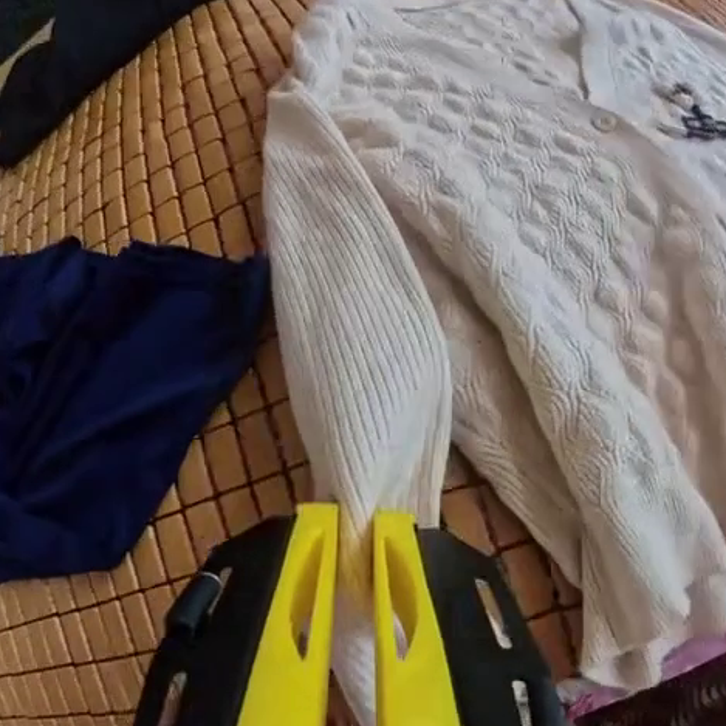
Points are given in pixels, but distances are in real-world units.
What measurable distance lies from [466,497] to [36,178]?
53.4 centimetres

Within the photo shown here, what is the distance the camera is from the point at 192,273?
284 mm

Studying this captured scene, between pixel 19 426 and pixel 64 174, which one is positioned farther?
pixel 64 174

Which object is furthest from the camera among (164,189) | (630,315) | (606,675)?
(164,189)

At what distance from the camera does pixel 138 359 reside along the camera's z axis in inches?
10.58

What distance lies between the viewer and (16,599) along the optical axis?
243 millimetres

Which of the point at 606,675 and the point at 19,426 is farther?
the point at 19,426

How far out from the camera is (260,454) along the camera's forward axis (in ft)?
0.790

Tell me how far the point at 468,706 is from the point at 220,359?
0.236 metres

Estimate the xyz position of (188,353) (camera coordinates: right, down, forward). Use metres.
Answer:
(-0.109, -0.010, 0.265)

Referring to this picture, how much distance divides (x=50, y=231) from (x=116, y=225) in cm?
9.4

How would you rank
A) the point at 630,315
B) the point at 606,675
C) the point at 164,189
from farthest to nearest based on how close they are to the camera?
1. the point at 164,189
2. the point at 630,315
3. the point at 606,675

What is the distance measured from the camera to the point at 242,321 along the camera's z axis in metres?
0.263

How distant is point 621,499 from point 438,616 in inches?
5.87

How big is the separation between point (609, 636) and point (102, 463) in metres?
0.316

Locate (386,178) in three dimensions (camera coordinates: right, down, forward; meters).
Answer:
(0.014, -0.116, 0.269)

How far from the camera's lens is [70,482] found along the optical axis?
0.250 metres

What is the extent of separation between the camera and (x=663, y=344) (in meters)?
0.216

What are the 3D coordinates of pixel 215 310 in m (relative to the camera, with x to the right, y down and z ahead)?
(-0.092, -0.037, 0.274)

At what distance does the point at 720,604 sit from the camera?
0.531ft

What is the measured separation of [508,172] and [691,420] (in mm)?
184

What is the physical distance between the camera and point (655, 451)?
0.626 feet

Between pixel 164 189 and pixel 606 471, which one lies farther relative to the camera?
pixel 164 189
